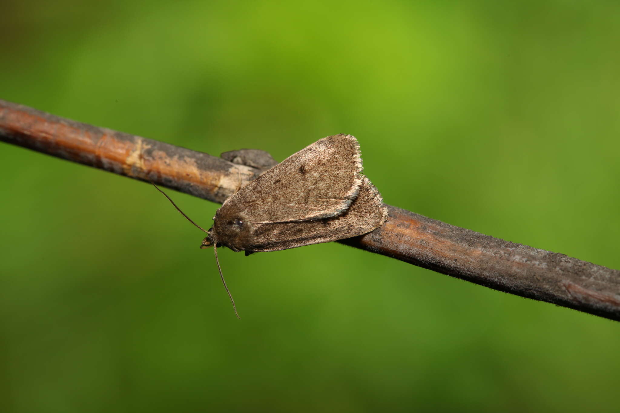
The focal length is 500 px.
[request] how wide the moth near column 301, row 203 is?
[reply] Approximately 0.3 in
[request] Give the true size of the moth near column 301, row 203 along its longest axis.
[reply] Approximately 0.6 in
